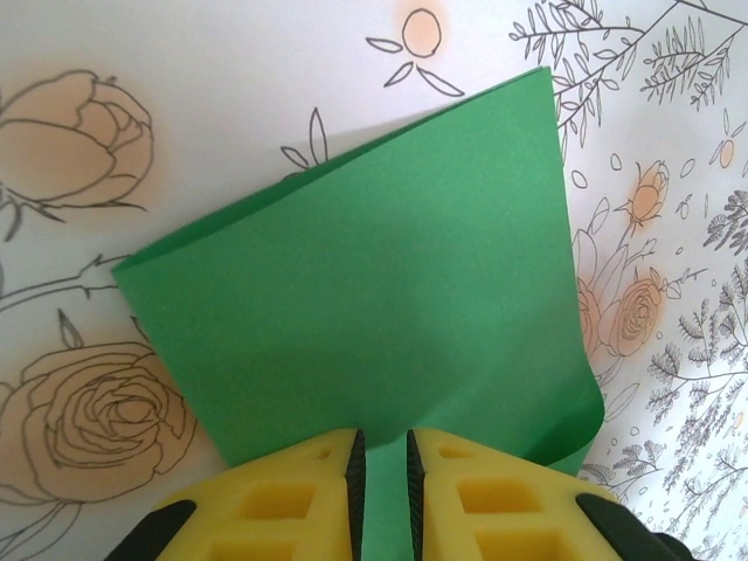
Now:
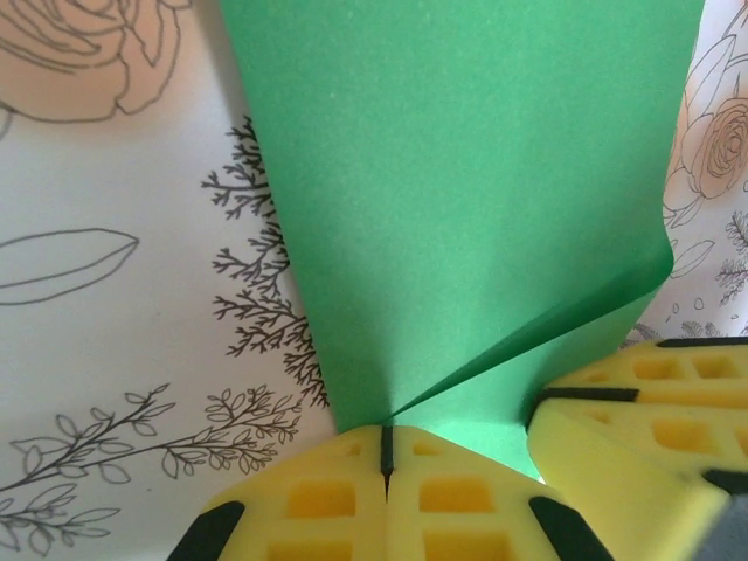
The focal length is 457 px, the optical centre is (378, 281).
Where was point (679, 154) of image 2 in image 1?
[596, 336]
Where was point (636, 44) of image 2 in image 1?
[546, 285]
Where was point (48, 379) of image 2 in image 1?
out of view
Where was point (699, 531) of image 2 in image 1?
out of view
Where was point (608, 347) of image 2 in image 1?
hidden
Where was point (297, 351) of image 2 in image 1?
moved
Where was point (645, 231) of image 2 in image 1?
[577, 399]
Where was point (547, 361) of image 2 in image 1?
hidden
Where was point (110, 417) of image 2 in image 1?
out of view
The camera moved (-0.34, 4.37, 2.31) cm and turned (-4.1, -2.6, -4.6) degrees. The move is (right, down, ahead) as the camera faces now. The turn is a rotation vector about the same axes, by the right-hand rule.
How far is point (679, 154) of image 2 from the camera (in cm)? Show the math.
Same point in image 1: (596, 336)
Lens distortion: small
With the camera's turn undone = (596, 336) rotated by (4.1, 2.6, 4.6) degrees = (616, 322)
Parallax in y = 322 - 154 = 168 px
Pixels from centre = 322 - 281 = 41 px
Depth = (focal length * move down - pixels from centre * move ahead) / parallax = (457 * 4.37 - 41 * 2.31) / 168 = (1997.09 - 94.71) / 168 = 1902.38 / 168 = 11.3 cm
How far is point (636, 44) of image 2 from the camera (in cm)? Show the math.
Same point in image 1: (546, 285)
Lens distortion: small
With the camera's turn undone = (546, 285) rotated by (4.1, 2.6, 4.6) degrees = (571, 267)
Parallax in y = 267 - 44 = 223 px
Pixels from centre = 267 - 281 = -14 px
Depth = (focal length * move down - pixels from centre * move ahead) / parallax = (457 * 4.37 - (-14) * 2.31) / 223 = (1997.09 - (-32.34)) / 223 = 2029.43 / 223 = 9.1 cm
